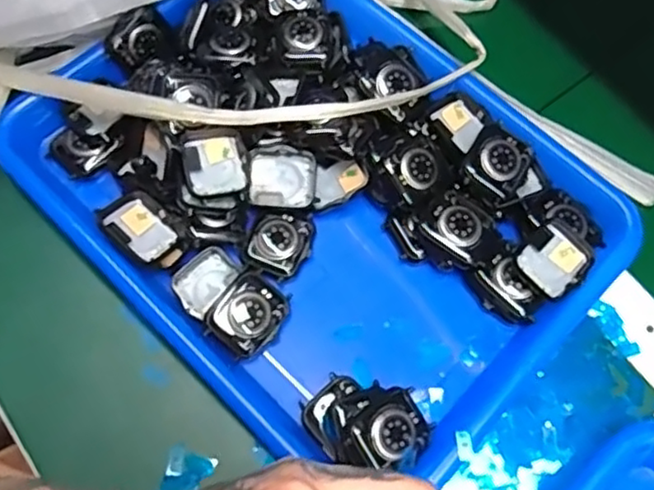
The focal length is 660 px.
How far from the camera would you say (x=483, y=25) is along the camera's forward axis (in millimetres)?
486

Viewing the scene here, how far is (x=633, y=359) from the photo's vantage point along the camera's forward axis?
0.386 meters

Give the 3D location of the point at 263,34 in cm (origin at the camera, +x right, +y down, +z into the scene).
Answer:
(-4.2, -14.0, 43.4)

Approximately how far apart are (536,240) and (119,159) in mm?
256

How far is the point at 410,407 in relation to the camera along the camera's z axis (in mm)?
348

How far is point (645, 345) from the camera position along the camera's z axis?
389 mm

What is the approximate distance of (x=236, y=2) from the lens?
1.431 feet

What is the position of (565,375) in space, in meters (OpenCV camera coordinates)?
(0.137, 0.075, 0.380)

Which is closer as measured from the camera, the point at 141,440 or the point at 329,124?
the point at 141,440

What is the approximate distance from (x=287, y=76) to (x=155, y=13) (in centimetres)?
9.4

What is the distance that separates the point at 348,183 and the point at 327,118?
4.5cm

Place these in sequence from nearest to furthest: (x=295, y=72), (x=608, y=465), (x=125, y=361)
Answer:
(x=608, y=465) < (x=125, y=361) < (x=295, y=72)

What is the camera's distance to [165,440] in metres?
0.353

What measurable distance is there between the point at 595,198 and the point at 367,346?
16.5 centimetres

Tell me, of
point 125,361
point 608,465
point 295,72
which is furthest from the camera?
point 295,72

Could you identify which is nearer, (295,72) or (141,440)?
(141,440)

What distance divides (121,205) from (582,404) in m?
0.288

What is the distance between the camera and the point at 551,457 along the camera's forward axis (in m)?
0.363

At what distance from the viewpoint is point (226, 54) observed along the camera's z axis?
412 mm

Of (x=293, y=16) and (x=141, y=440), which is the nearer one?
(x=141, y=440)

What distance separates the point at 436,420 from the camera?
0.362m

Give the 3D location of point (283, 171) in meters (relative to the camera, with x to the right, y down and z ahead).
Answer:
(-0.027, -0.045, 0.407)

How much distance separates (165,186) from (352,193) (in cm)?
11.1
